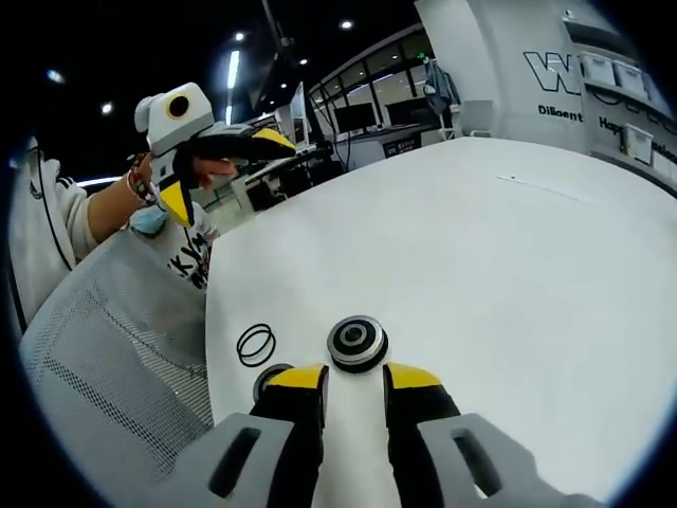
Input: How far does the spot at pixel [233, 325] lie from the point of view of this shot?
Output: 230 mm
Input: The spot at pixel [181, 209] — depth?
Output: 119 mm
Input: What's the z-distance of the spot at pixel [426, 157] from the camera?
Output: 641 mm
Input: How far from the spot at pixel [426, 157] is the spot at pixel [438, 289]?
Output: 604 mm
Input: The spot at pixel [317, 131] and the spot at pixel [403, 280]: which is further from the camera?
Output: The spot at pixel [317, 131]
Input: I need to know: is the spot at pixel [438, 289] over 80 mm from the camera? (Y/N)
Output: Y
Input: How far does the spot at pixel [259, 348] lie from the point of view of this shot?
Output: 188 mm
